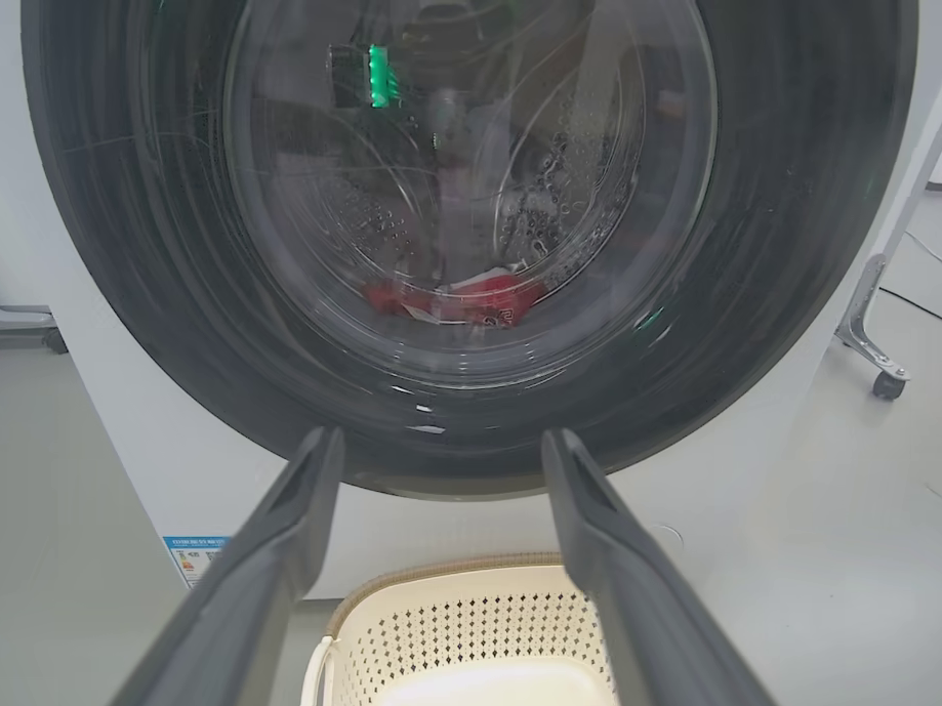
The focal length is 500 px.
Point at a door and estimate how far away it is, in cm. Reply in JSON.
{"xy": [104, 255], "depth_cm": 29.2}
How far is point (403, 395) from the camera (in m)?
0.385
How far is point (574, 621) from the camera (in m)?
0.446
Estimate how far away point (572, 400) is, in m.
0.372
